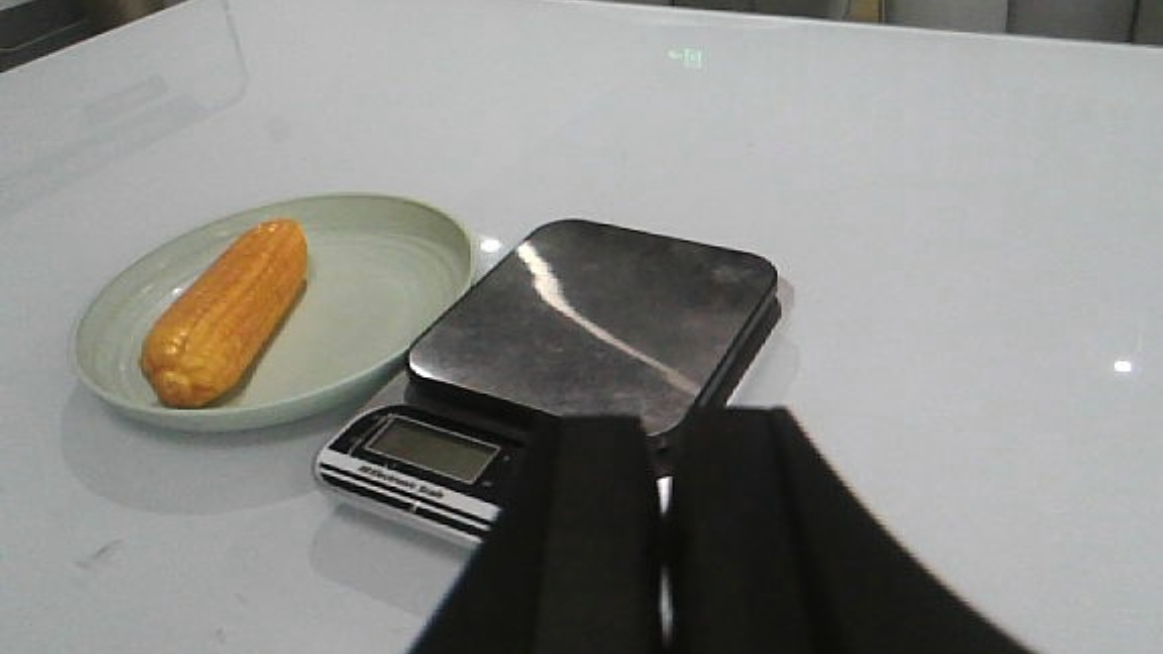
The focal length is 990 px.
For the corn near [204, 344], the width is 1.8 in.
